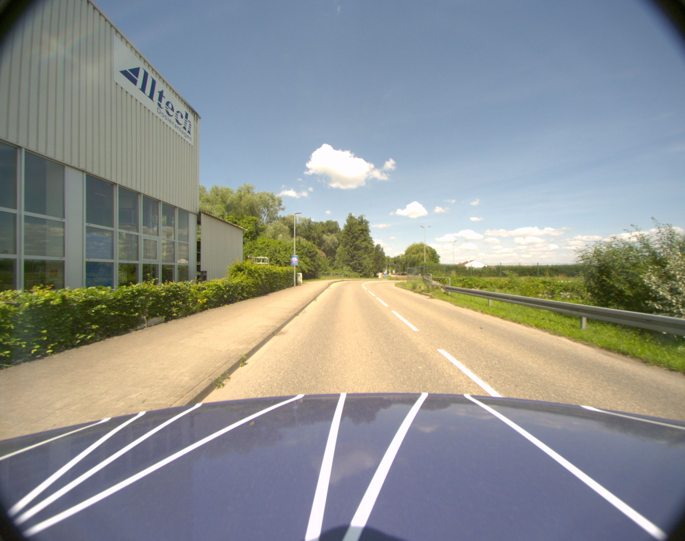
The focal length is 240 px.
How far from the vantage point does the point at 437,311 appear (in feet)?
33.0

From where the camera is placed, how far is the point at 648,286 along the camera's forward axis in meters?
5.67

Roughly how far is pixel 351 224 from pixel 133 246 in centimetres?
4921

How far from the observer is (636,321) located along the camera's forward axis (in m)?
4.98

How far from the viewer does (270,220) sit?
50854 millimetres

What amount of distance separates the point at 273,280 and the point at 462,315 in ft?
36.2

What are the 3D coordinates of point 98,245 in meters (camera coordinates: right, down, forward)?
(-7.58, -0.85, 7.45)

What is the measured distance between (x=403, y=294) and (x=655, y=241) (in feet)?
40.8

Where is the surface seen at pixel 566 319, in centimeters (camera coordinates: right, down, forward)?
(606, 126, 656)

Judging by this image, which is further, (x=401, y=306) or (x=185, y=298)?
(x=401, y=306)

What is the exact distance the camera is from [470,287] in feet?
78.9

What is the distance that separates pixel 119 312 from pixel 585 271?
12.4 metres

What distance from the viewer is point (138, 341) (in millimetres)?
4997

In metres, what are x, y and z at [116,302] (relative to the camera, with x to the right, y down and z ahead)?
(-4.68, 0.60, 4.94)

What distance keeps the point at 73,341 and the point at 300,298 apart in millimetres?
9534

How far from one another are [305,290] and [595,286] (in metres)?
15.1

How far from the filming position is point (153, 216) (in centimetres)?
1016

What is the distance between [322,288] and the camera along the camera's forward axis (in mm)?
21373

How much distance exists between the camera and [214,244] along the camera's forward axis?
536 inches

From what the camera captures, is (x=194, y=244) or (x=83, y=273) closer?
(x=83, y=273)

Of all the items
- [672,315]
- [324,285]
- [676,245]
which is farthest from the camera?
[324,285]

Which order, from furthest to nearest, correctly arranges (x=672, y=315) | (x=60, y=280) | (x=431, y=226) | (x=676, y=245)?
(x=431, y=226) > (x=60, y=280) > (x=676, y=245) > (x=672, y=315)

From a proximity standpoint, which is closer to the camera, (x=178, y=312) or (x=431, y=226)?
(x=178, y=312)
